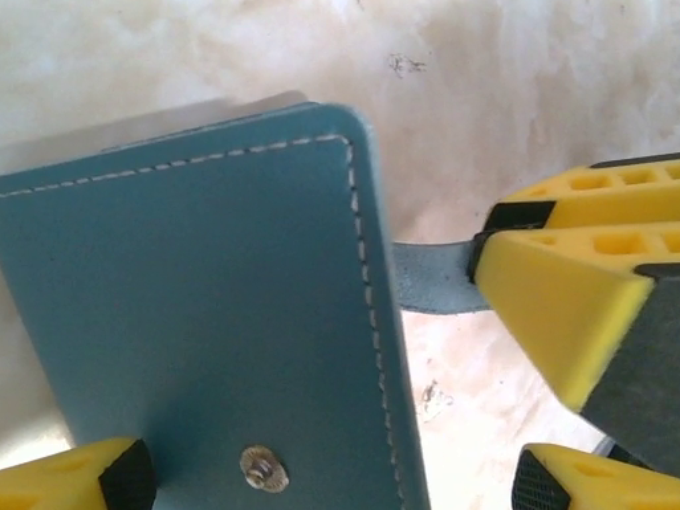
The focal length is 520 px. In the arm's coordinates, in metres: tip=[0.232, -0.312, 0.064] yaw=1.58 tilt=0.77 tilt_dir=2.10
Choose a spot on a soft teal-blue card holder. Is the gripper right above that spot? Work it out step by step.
Soft teal-blue card holder: at (196, 274)
Going straight down, the gripper lands at: (332, 466)
Error right in the image ~ -0.025 m
Error up in the image ~ 0.036 m
Image right, in the arm's axes = (cos(yaw), sin(yaw)) = (cos(1.58), sin(1.58)) = (-0.009, 1.000)
Image up, in the arm's axes = (-sin(yaw), cos(yaw)) = (-1.000, -0.009)
Move = error right * image right + error up * image up = -0.025 * (-0.009, 1.000) + 0.036 * (-1.000, -0.009) = (-0.036, -0.025) m
New position = tip + move = (0.232, -0.312) + (-0.036, -0.025) = (0.196, -0.337) m
Distance to move = sqrt((-0.036)**2 + (-0.025)**2) = 0.044 m
Lined up (within 0.02 m)? 0.044 >= 0.02, so no
